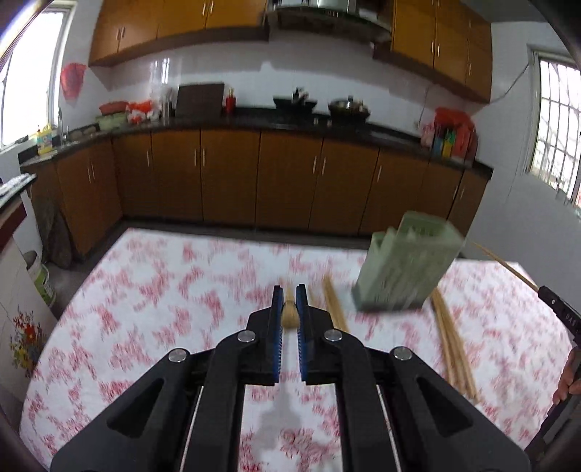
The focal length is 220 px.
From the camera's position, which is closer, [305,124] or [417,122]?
[305,124]

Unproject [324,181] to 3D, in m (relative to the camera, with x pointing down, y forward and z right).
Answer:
(-0.350, 1.396, 0.222)

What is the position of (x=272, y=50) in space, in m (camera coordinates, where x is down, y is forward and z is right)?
(-1.489, 1.339, -0.142)

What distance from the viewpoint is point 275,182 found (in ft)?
4.58

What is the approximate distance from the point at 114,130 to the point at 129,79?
73.5cm

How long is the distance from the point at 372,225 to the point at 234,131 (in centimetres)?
114.9

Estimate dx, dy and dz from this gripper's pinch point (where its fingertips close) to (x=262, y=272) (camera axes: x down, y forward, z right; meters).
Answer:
(0.024, 0.227, -0.044)

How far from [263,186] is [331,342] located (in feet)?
4.58

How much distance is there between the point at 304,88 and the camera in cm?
152.1

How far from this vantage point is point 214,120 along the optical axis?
4.223 feet

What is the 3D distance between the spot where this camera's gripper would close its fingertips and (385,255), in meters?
0.17

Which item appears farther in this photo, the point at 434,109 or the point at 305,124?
the point at 434,109

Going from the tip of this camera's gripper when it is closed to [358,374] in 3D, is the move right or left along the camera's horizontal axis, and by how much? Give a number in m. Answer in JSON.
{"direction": "right", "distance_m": 0.021}

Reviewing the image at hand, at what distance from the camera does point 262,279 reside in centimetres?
34.5

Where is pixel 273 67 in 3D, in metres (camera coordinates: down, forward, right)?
(-1.352, 1.421, -0.127)

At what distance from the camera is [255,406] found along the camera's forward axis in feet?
0.60

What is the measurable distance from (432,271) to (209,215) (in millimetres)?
1474

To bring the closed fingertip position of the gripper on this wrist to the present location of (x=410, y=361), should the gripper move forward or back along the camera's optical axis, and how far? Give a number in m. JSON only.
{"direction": "back", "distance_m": 0.074}

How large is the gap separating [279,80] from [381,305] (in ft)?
5.93

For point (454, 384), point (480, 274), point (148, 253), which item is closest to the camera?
point (454, 384)

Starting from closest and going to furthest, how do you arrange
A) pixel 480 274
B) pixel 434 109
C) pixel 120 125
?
pixel 480 274
pixel 120 125
pixel 434 109

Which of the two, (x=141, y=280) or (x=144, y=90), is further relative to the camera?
(x=144, y=90)

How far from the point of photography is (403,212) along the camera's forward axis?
59.76 inches

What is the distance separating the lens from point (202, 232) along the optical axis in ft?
4.98

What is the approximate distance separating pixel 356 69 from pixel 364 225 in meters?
1.31

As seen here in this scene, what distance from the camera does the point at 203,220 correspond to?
1.53m

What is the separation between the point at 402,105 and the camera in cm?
156.2
